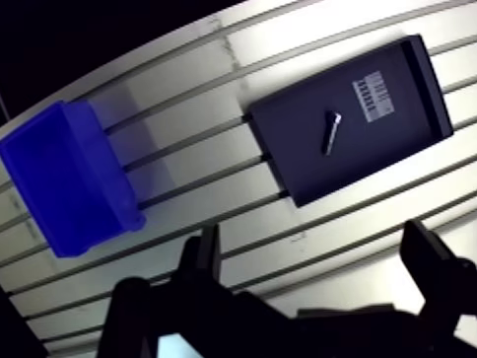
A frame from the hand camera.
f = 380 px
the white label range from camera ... 15.9 inches
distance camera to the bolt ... 16.1 inches
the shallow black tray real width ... 5.1 inches
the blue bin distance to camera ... 17.3 inches
